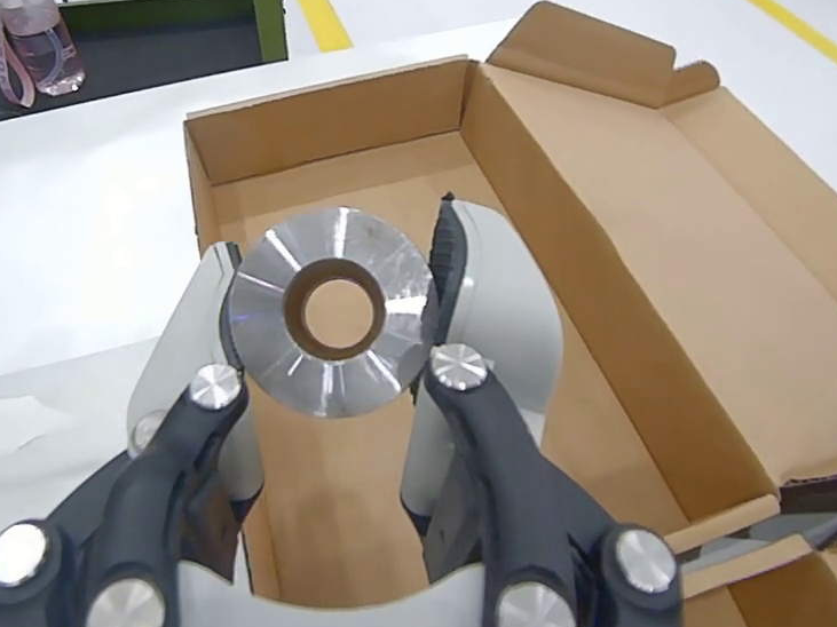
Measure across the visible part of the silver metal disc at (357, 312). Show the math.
Actual span ~ 4.0 cm
Opposite edges: (229, 312), (433, 312)
Span in the image = 433 - 229 = 204 px
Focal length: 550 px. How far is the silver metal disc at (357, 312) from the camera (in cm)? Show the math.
Depth = focal length * actual span / span in the image = 550 * 4.0 / 204 = 10.8 cm
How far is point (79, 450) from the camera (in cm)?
28.1
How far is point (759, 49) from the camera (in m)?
1.504
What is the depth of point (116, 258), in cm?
38.9
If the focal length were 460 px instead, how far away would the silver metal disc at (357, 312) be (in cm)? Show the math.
Depth = focal length * actual span / span in the image = 460 * 4.0 / 204 = 9.0 cm
